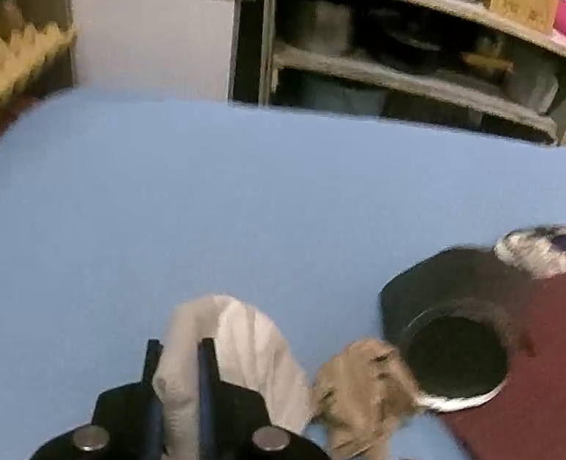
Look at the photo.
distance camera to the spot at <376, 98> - 43.2 inches
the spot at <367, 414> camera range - 6.7 inches
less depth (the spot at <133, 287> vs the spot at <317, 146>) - the spot at <133, 287>
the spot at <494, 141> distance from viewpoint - 16.9 inches
